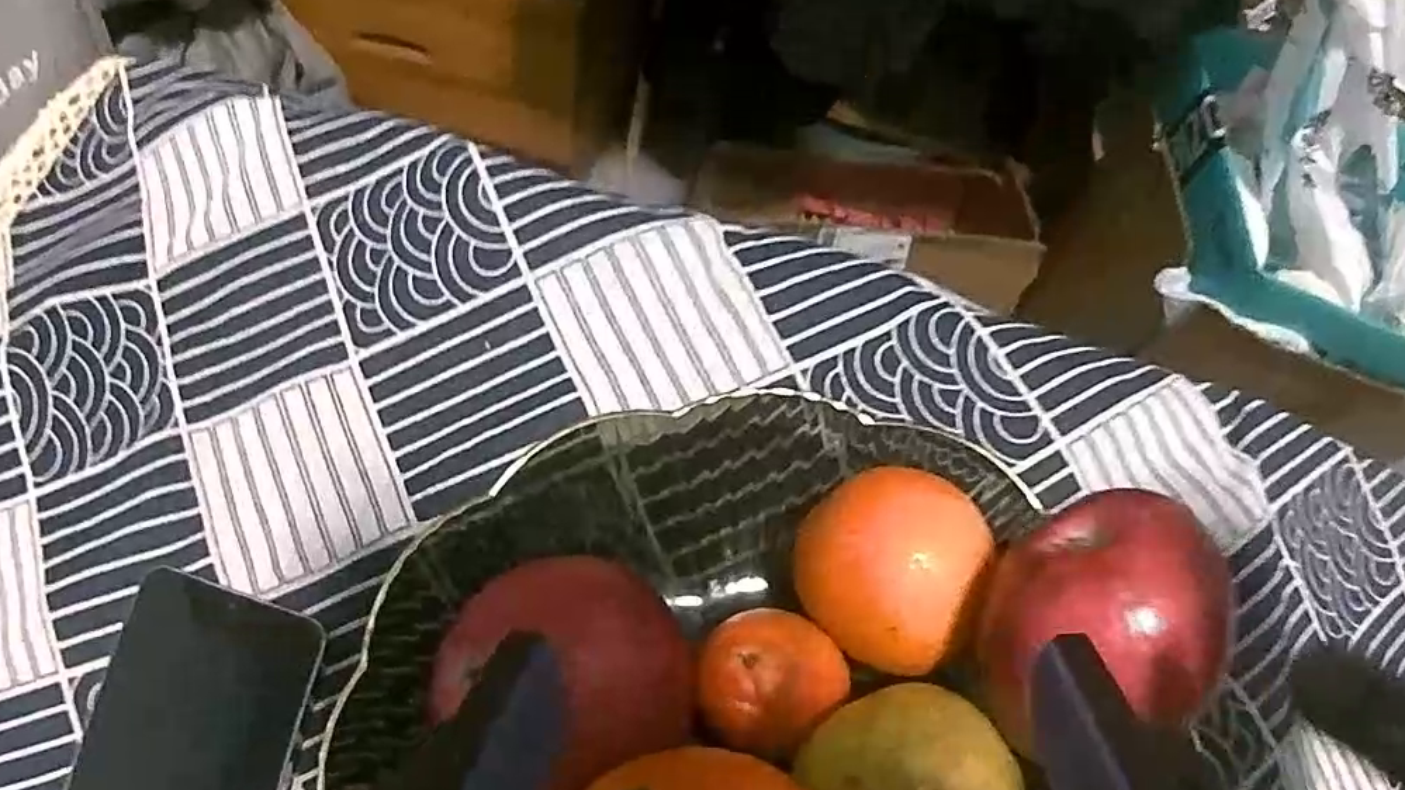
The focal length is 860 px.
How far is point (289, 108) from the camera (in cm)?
31.1
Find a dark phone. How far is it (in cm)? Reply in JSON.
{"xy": [201, 716], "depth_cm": 21.2}
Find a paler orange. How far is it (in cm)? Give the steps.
Location: (893, 571)
Edges: (844, 652), (931, 474)
Span in the image = √((931 − 844)² + (652 − 474)²) = 198 px
Physical span ≈ 5.7 cm
Distance = focal length × physical span ÷ span in the image = 860 × 5.7 ÷ 198 = 24.8 cm
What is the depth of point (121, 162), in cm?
28.7
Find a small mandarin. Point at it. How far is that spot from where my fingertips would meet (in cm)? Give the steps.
Where the fingertips would meet: pixel (790, 642), depth ≈ 13.1 cm
Small mandarin: pixel (771, 681), depth ≈ 23.2 cm
Ahead = object depth − fingertip depth = 23.2 − 13.1 = 10.1 cm
Right of the fingertips ≈ -0.5 cm
Down from the fingertips ≈ 3.8 cm
Distance = √(ahead² + right² + down²) = √(10.1² + (-0.5)² + 3.8²) = 10.8 cm
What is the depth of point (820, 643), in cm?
24.2
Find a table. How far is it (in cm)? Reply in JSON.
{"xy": [96, 371], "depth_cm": 25.3}
